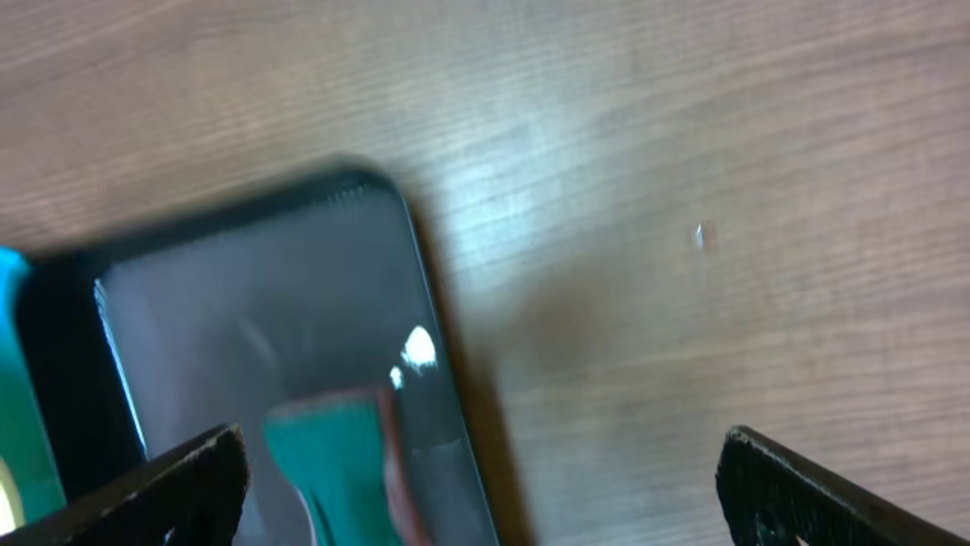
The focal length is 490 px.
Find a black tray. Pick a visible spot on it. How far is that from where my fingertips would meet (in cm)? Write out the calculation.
Where the fingertips would meet: pixel (479, 451), depth ≈ 9.5 cm
Black tray: pixel (247, 308), depth ≈ 24.6 cm
Ahead = object depth - fingertip depth = 24.6 - 9.5 = 15.1 cm
Right of the fingertips ≈ -11.7 cm
Down from the fingertips ≈ -1.6 cm
Total distance = √(ahead² + right² + down²) = √(15.1² + (-11.7)² + (-1.6)²) = 19.2 cm
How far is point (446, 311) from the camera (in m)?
0.240
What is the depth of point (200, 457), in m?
0.080
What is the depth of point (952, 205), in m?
0.217
